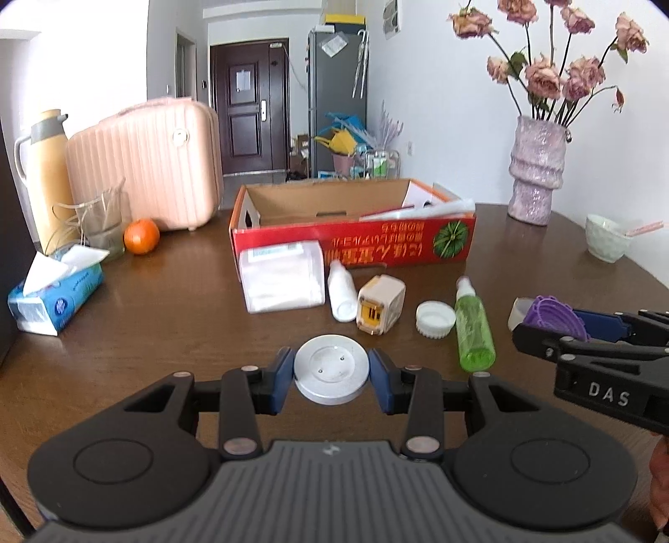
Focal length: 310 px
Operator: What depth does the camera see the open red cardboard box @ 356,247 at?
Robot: Roughly 382mm.
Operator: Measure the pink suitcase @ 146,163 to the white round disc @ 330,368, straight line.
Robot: That's roughly 494mm.
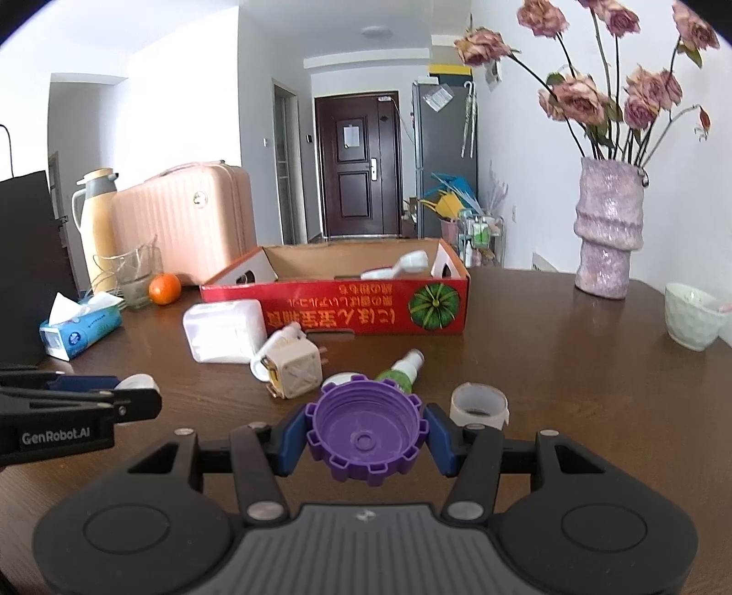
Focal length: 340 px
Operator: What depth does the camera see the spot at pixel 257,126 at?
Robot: Roughly 2639mm.
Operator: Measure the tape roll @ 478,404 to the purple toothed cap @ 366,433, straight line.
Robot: That's roughly 146mm.
